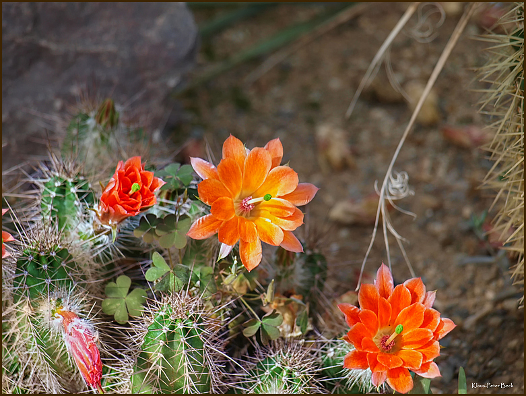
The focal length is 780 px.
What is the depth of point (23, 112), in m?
0.488
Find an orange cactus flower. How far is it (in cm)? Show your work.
Position in the image: (251, 200)
Edges: (227, 139), (270, 244)
Apparent size = √((270 − 227)² + (244 − 139)²) = 113 px
Physical size ≈ 4.8 cm
Depth = focal length × physical size / apparent size = 780 × 4.8 / 113 = 33.1 cm
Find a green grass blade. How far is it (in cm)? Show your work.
Position in the image: (265, 47)
Edges: (176, 93), (352, 3)
Apparent size = √((352 − 176)² + (93 − 3)²) = 198 px
Physical size ≈ 15.0 cm
Depth = focal length × physical size / apparent size = 780 × 15.0 / 198 = 59.1 cm
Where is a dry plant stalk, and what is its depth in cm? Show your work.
Position in the image: (406, 132)
Edges: (357, 288), (473, 3)
Apparent size = √((473 − 357)² + (288 − 3)²) = 308 px
Physical size ≈ 16.3 cm
Depth = focal length × physical size / apparent size = 780 × 16.3 / 308 = 41.3 cm
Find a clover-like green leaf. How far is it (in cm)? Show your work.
Position in the image: (122, 299)
Edges: (122, 275), (124, 323)
Apparent size = √((124 − 122)² + (323 − 275)²) = 48 px
Physical size ≈ 2.2 cm
Depth = focal length × physical size / apparent size = 780 × 2.2 / 48 = 35.8 cm
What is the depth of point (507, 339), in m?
0.421
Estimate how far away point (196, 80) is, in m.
0.595
